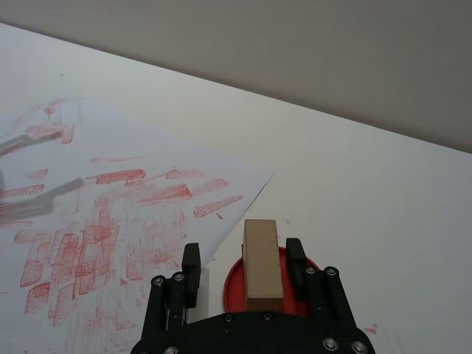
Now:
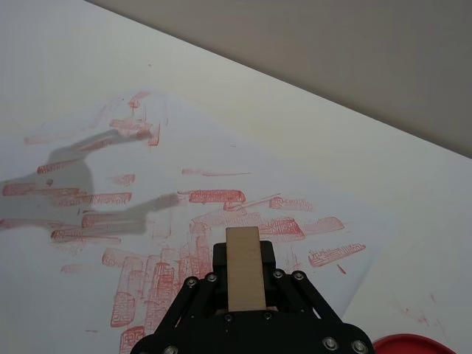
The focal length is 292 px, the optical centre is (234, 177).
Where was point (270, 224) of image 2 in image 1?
[164, 191]
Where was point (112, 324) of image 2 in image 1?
[21, 285]
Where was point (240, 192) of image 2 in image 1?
[141, 171]
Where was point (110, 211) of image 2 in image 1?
[24, 201]
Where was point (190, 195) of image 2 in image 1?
[97, 178]
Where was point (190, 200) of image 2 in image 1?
[97, 183]
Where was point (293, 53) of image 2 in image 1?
[193, 48]
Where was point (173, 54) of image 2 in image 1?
[90, 62]
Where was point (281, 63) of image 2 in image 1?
[185, 59]
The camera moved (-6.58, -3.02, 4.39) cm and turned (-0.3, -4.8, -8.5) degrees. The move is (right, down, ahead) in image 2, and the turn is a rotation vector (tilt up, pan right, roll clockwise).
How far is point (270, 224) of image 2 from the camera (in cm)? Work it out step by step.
In image 1: (164, 191)
Lens distortion: small
Without the rotation = (164, 191) rotated by (0.3, 4.8, 8.5) degrees = (188, 181)
Shift in x = 188 - 270 = -82 px
Pixels from centre = 188 - 234 = -46 px
Depth = (focal length * move right - pixels from centre * move ahead) / shift = (292 * (-6.58) - (-46) * 4.39) / (-82) = (-1921.36 - (-201.94)) / (-82) = -1719.42 / (-82) = 21.0 cm
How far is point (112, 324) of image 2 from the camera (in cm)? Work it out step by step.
In image 1: (21, 285)
Lens distortion: small
Without the rotation = (21, 285) rotated by (0.3, 4.8, 8.5) degrees = (44, 248)
Shift in y = 248 - 324 = -76 px
Pixels from centre = 248 - 177 = 71 px
Depth = (focal length * move down - pixels from centre * move ahead) / shift = (292 * (-3.02) - 71 * 4.39) / (-76) = (-881.84 - 311.69) / (-76) = -1193.53 / (-76) = 15.7 cm
